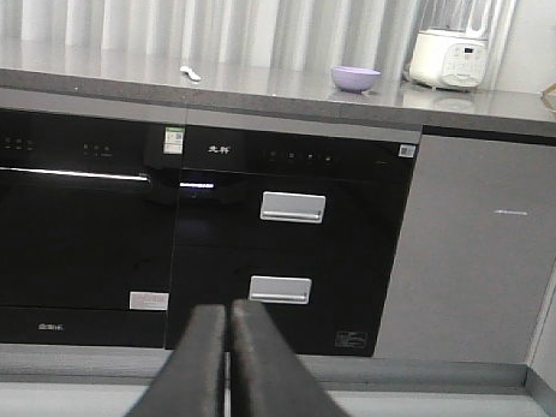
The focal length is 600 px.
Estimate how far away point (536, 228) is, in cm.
158.0
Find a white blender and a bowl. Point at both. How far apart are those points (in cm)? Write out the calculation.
White blender: at (449, 55), depth ≈ 182.1 cm
Bowl: at (348, 78), depth ≈ 155.1 cm
Difference in the image plane ≈ 37.9 cm
Depth difference = 182.1 - 155.1 = 27.0 cm
Straight-line distance = sqrt(difference in the image plane^2 + depth difference^2) = sqrt(37.9^2 + 27.0^2) = 46.5 cm
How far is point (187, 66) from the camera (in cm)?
172.1
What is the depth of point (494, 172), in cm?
151.3
